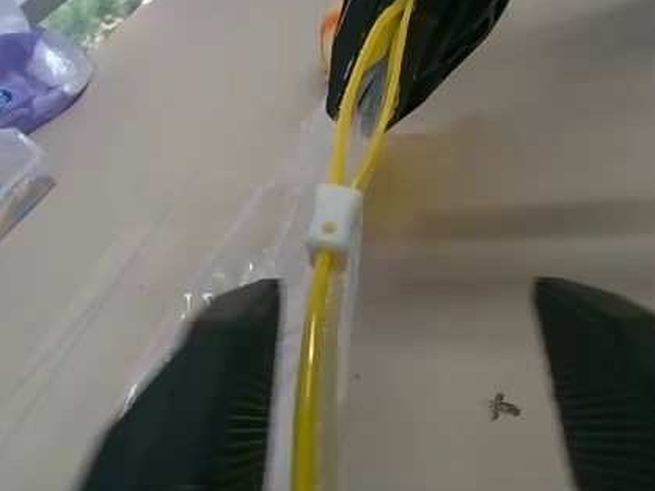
Prompt: What's the camera depth reading for the spot at pixel <417, 256>? No need to be exact. Use a full sentence.
Response: The photo places the spot at pixel <417, 256> at a depth of 196 mm.

Prompt: From where this photo was taken, how far away is the spot at pixel <274, 141>? No need to be exact. Use a full sentence.
Response: The spot at pixel <274, 141> lies at roughly 294 mm from the camera.

Prompt: closer one? the spot at pixel <99, 345> / the spot at pixel <159, 184>
Use a full sentence.
Response: Of the spot at pixel <99, 345> and the spot at pixel <159, 184>, the lower depth value goes to the spot at pixel <99, 345>.

